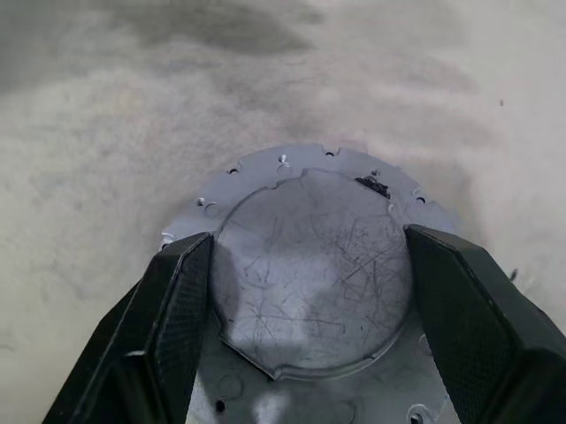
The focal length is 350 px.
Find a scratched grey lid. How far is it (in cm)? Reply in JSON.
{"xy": [311, 274], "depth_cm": 9.6}
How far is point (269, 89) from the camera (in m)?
0.177
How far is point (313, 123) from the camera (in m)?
0.168
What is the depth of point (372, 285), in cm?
9.5
